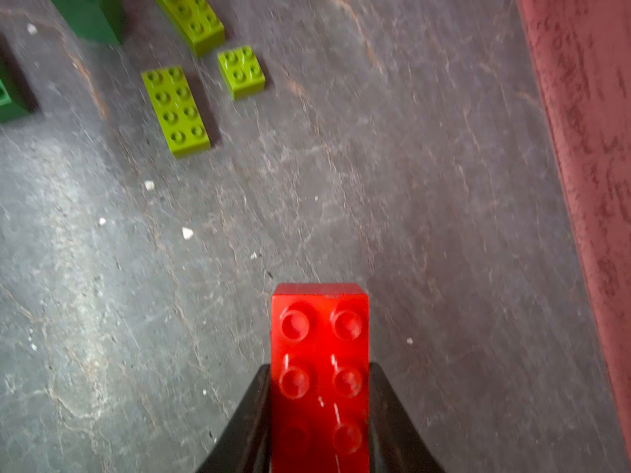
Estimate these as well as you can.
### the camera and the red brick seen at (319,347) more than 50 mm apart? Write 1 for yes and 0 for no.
1

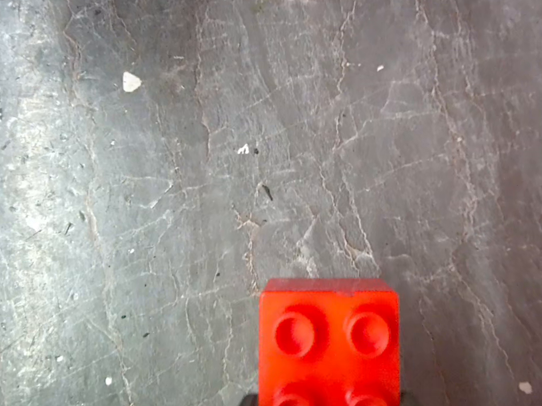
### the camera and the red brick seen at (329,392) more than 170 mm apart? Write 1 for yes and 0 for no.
0

